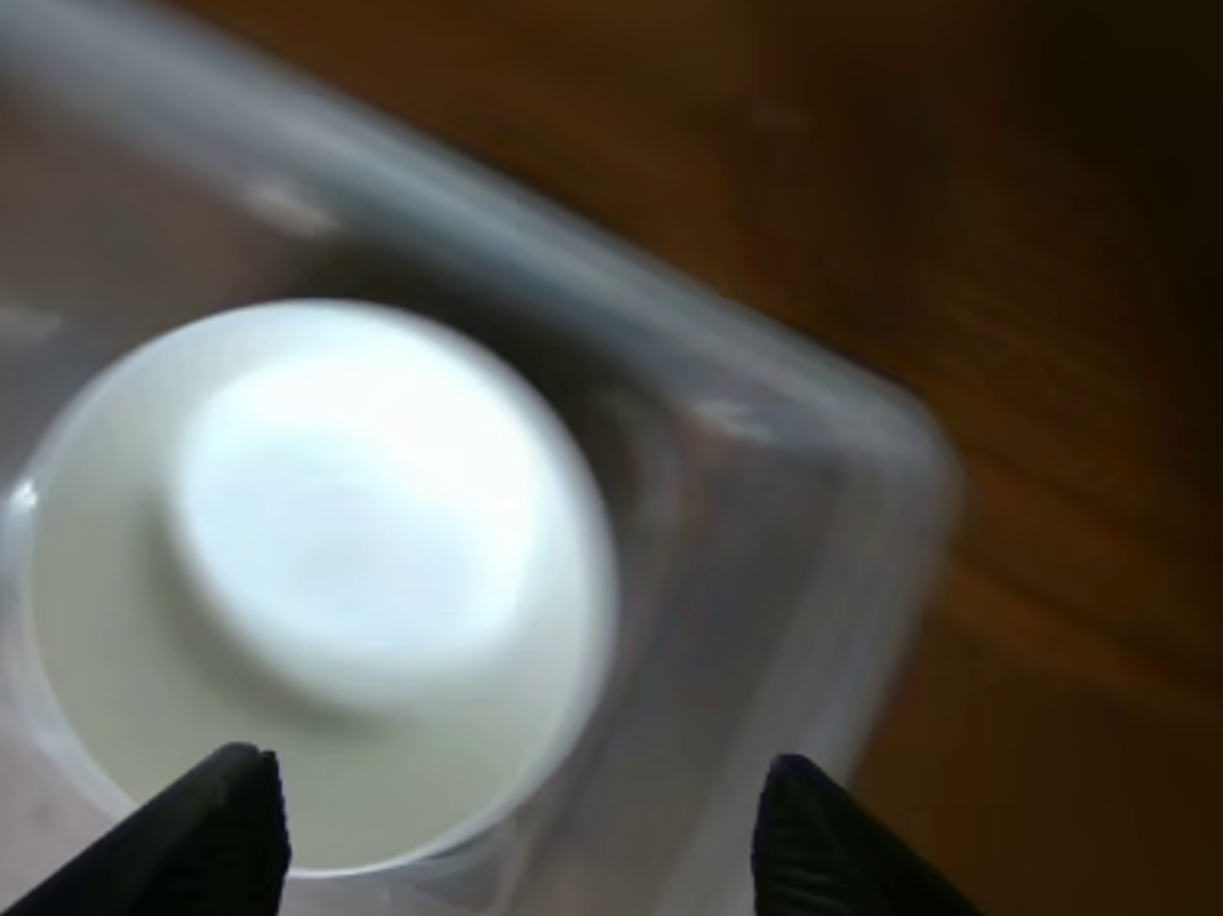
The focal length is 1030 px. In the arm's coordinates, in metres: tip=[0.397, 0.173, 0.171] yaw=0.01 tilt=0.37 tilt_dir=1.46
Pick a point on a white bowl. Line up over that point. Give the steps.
White bowl: at (315, 559)
Going straight down, the gripper lands at: (479, 547)
Error right in the image ≈ -0.043 m
Error up in the image ≈ -0.004 m
Image right, in the arm's axes = (cos(yaw), sin(yaw)) = (cos(0.01), sin(0.01)) = (1.000, 0.010)
Image up, in the arm's axes = (-sin(yaw), cos(yaw)) = (-0.010, 1.000)
Move = error right * image right + error up * image up = -0.043 * (1.000, 0.010) + (-0.004) * (-0.010, 1.000) = (-0.043, -0.004) m
Target = tip + move = (0.397, 0.173) + (-0.043, -0.004) = (0.354, 0.169) m
Distance to move = sqrt((-0.043)^2 + (-0.004)^2) = 0.043 m
Lined up to begin with (within 0.02 m)? 0.043 >= 0.02, so no
